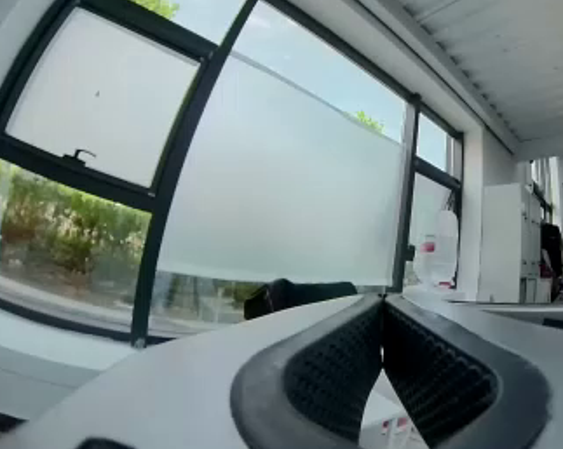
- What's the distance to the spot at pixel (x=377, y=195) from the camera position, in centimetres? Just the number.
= 196.8
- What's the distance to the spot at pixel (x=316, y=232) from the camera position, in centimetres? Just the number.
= 174.2
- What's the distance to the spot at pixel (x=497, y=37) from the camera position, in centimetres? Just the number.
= 128.2
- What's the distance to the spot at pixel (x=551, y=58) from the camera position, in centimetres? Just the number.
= 115.6
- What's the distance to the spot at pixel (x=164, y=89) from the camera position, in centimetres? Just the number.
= 128.1
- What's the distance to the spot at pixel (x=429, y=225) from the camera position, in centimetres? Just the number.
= 141.8
